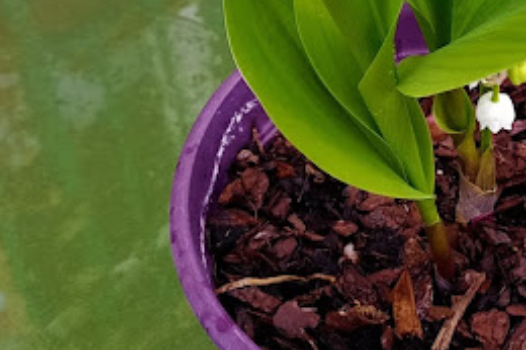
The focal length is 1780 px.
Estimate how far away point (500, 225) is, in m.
0.546
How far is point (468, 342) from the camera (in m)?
0.516
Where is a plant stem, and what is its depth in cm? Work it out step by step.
Position in the image: (460, 128)
Edges: (448, 92), (474, 183)
Apparent span = √((474 - 448)² + (183 - 92)²) = 95 px
Actual span ≈ 2.7 cm
Distance from the camera = focal length × actual span / apparent span = 1780 × 2.7 / 95 = 50.6 cm
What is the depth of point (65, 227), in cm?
69.3
